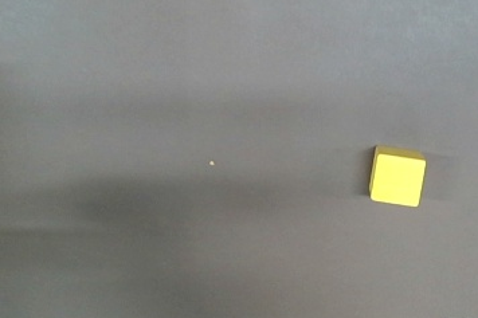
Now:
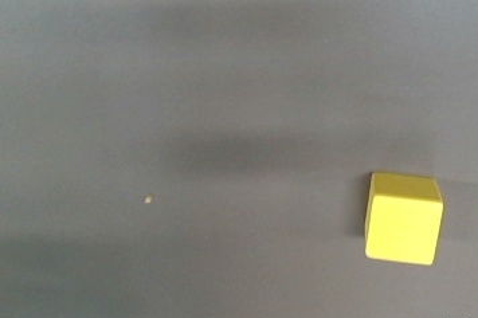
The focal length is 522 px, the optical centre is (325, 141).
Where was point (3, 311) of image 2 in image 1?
[84, 252]
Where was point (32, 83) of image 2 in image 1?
[136, 73]
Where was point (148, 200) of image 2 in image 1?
[211, 163]
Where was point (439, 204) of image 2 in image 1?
[423, 161]
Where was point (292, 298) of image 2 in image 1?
[311, 244]
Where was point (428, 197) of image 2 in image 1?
[416, 157]
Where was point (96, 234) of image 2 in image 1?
[167, 189]
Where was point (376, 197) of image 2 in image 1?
[379, 156]
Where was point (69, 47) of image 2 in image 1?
[166, 48]
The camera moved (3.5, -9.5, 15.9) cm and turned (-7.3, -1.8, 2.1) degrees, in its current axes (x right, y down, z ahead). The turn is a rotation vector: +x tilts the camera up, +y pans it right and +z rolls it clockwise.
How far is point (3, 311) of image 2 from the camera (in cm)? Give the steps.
Same point in image 1: (84, 252)
Lens distortion: small
With the camera's turn undone = (84, 252) rotated by (7.3, 1.8, -2.1) degrees = (111, 191)
Shift in y = 191 - 311 = -120 px
Pixels from centre = 191 - 141 = 50 px
Depth = (focal length * move down - pixels from centre * move ahead) / shift = (522 * (-9.5) - 50 * 15.9) / (-120) = (-4959 - 795) / (-120) = -5754 / (-120) = 48.0 cm
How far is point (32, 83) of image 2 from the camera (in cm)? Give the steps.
Same point in image 1: (136, 73)
Lens distortion: small
With the camera's turn undone = (136, 73) rotated by (7.3, 1.8, -2.1) degrees = (146, 12)
Shift in x = 146 - 32 = 114 px
Pixels from centre = 146 - 325 = -179 px
Depth = (focal length * move right - pixels from centre * move ahead) / shift = (522 * 3.5 - (-179) * 15.9) / 114 = (1827 - (-2846.1)) / 114 = 4673.1 / 114 = 41.0 cm
